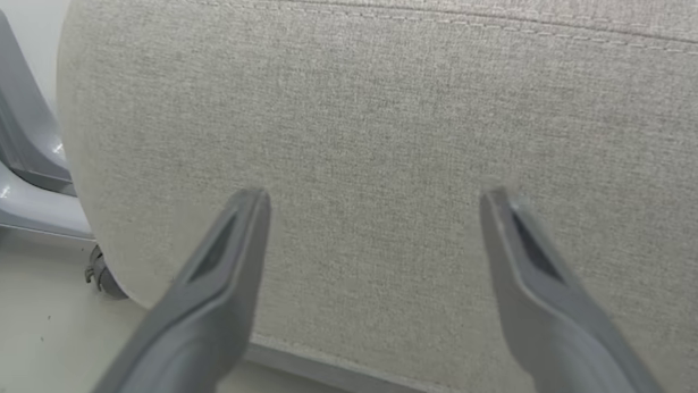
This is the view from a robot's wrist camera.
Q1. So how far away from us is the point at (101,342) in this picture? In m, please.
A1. 0.520 meters

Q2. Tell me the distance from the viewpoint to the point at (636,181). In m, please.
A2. 0.204 meters

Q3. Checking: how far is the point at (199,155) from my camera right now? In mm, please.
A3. 281 millimeters

